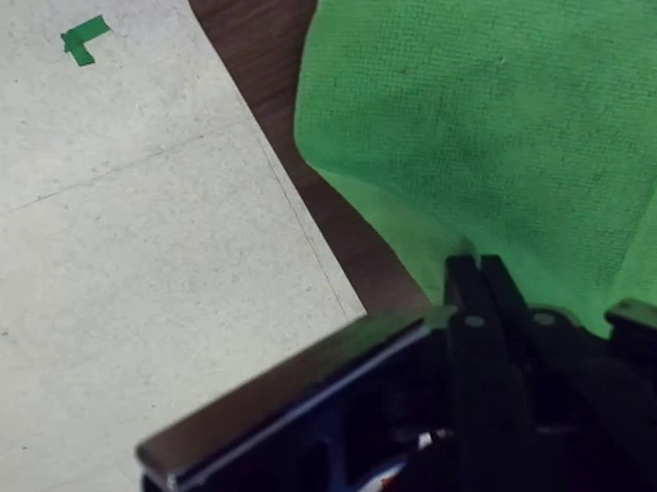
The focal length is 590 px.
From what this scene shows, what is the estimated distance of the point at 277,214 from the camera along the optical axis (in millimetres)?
1044

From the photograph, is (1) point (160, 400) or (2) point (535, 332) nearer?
(2) point (535, 332)

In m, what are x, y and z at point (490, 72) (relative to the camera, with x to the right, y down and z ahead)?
(0.058, -0.062, 0.207)

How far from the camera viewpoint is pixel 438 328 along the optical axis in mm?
129

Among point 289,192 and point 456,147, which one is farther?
point 289,192

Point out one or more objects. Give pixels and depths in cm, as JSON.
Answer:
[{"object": "green towel", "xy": [583, 119], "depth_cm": 21.4}]

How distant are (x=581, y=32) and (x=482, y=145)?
52 mm

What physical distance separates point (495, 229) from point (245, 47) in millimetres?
116

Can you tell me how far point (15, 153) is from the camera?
101.5cm

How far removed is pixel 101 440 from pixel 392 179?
4.354 feet

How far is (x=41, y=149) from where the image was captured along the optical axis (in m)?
1.01

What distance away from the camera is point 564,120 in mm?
214

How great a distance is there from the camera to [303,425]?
97 millimetres

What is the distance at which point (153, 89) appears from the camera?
37.15 inches

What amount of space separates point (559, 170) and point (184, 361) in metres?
1.11

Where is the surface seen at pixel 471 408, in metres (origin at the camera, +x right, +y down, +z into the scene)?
(0.023, 0.025, 0.091)

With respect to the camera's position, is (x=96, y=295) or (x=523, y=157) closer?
(x=523, y=157)

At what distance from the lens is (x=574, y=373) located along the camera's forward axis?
100mm
